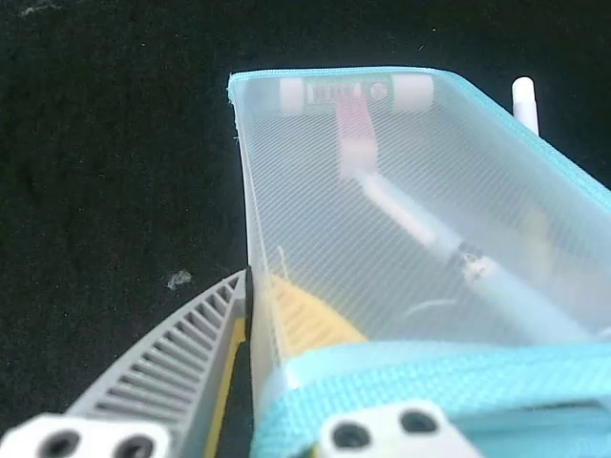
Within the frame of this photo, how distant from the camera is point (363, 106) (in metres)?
0.23

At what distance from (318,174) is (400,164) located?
0.04 m

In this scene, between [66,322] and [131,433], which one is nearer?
[131,433]

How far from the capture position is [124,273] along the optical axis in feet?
0.76

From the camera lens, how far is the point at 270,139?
0.22m

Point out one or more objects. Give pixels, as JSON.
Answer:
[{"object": "pouch wall", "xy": [382, 238]}]

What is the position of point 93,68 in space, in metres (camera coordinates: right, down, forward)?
(-0.110, -0.085, 0.239)

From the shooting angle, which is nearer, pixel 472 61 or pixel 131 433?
pixel 131 433

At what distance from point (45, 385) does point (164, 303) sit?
7.5 centimetres

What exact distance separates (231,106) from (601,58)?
0.682ft

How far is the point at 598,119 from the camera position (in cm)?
24.0

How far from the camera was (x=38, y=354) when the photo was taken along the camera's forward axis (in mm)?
229

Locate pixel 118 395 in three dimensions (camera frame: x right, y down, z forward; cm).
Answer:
(-3.5, 3.4, 8.6)

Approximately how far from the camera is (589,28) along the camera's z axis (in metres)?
0.24

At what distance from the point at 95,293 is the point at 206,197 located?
77 millimetres

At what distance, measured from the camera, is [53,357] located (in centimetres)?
22.9

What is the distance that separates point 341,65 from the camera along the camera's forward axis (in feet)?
0.80
